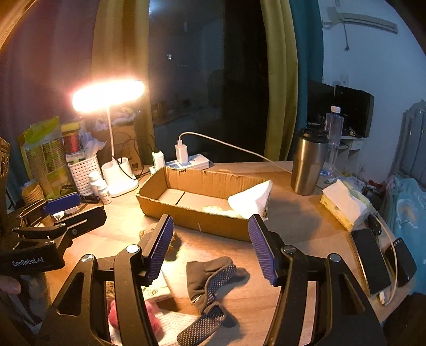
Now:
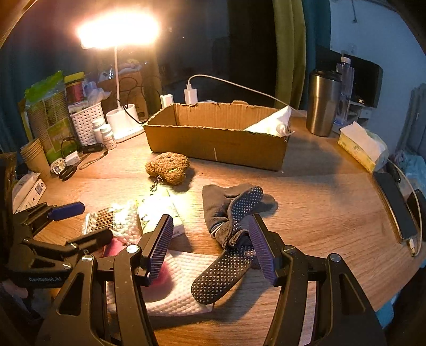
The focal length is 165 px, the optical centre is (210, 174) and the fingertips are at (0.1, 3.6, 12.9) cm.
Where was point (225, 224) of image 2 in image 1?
[202, 296]
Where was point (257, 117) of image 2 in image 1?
[241, 186]
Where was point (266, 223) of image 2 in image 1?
[237, 292]
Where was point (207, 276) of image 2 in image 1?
[187, 331]
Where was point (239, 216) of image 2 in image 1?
[214, 288]
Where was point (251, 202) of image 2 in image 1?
[225, 277]
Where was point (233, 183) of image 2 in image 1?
[213, 255]
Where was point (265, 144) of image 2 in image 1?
[242, 225]
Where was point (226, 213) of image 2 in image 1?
[204, 287]
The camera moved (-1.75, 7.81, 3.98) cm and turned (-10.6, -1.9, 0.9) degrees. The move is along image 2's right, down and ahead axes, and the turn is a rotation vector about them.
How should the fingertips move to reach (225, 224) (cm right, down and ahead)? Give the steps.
Match in image 1: (202, 296)
Lens distortion: too large to triangulate
Estimated depth ≈ 16.1 cm
Right of the camera ≈ 1.5 cm
Down from the camera ≈ 5.1 cm
Offset = (right, down, depth) − fingertips = (1.5, 5.1, 16.1) − (0.1, 3.6, 12.9) = (1.4, 1.5, 3.2) cm
Between the fingers? no
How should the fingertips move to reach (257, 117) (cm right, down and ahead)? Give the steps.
Match in image 1: (241, 186)
Lens distortion: too large to triangulate
Estimated depth ≈ 32.4 cm
Right of the camera ≈ 9.9 cm
Down from the camera ≈ -12.0 cm
Offset = (right, down, depth) − fingertips = (9.9, -12.0, 32.4) − (0.1, 3.6, 12.9) = (9.8, -15.6, 19.5) cm
Between the fingers? no
